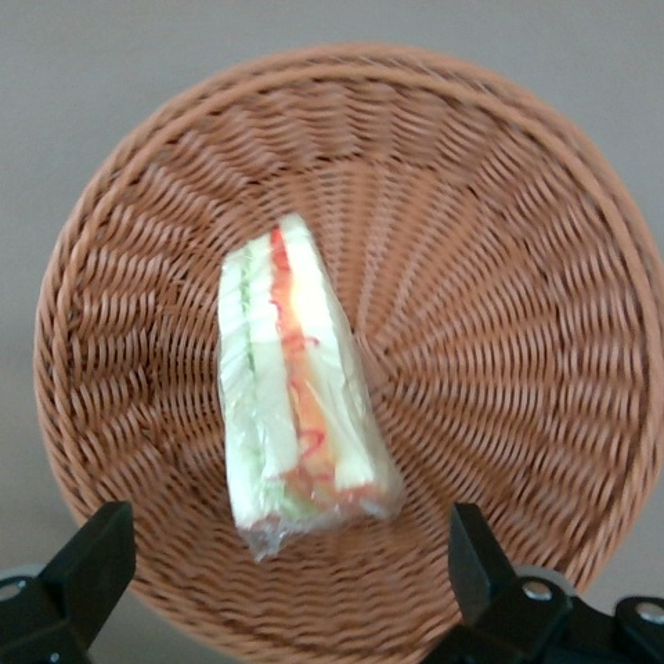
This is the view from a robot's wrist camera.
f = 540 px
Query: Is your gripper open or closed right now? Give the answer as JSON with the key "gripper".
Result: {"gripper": "open"}
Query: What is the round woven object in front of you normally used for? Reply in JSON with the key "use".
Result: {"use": "holding, storing or carrying items"}
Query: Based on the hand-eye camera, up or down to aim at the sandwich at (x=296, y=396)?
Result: Up.
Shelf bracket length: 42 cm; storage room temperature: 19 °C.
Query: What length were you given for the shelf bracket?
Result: 42 cm
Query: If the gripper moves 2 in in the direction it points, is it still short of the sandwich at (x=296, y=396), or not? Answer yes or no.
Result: No.
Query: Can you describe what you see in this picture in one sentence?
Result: A plastic-wrapped sandwich with white bread and red and green in its filling lies in a round brown wicker basket on a grey surface, with two black gripper fingers at the bottom edge.
